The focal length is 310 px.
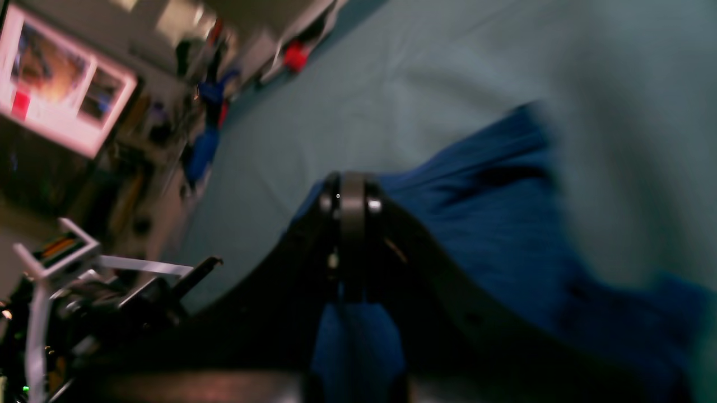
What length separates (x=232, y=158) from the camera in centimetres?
58.6

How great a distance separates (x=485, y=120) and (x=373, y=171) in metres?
0.110

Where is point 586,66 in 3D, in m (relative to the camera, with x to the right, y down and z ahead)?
(0.146, -0.087, 0.195)

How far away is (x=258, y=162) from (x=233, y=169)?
0.304ft

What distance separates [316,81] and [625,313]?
442 mm

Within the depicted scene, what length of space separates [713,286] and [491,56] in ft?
0.664

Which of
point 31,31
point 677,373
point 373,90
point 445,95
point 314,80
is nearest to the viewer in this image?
point 677,373

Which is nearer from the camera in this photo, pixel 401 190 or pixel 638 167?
pixel 638 167

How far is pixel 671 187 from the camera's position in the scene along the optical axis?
14.7 cm

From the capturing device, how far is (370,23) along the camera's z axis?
16.17 inches

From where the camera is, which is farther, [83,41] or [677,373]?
[83,41]

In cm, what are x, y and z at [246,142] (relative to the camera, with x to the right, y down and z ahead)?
(-21.1, -11.1, 57.0)

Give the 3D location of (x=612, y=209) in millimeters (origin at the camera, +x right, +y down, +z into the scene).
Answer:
(132, 4, 159)

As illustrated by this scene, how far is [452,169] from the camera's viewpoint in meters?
0.199

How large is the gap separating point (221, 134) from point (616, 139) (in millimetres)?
699

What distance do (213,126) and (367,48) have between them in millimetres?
490

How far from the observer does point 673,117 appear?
15.6 cm

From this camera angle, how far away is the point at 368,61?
380 mm

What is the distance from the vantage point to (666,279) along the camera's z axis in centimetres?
13.5

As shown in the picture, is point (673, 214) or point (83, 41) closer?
point (673, 214)

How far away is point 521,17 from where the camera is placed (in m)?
0.245

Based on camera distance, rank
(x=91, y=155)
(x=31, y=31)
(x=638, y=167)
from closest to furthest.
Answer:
(x=638, y=167) < (x=31, y=31) < (x=91, y=155)

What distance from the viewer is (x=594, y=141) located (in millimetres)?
176
